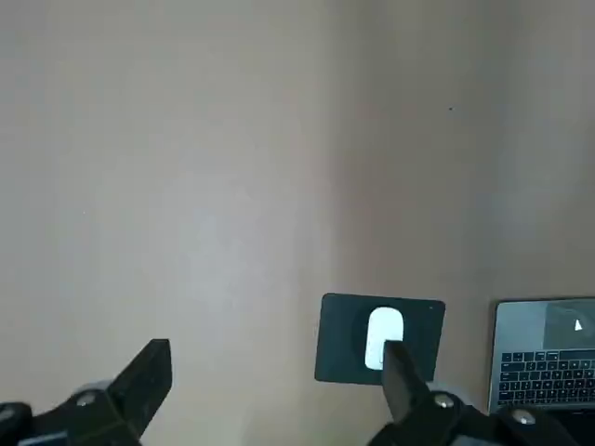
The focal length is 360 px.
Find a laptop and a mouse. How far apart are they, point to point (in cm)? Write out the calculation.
Laptop: pixel (544, 338), depth ≈ 60.9 cm
Mouse: pixel (385, 324), depth ≈ 59.9 cm
Difference across the image ≈ 27.6 cm
Depth difference = 60.9 - 59.9 = 1.0 cm
Straight-line distance = √(difference across the image² + depth difference²) = √(27.6² + 1.0²) = 27.6 cm
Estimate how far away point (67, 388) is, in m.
0.622
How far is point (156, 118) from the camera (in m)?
0.540
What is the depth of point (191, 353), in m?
0.612
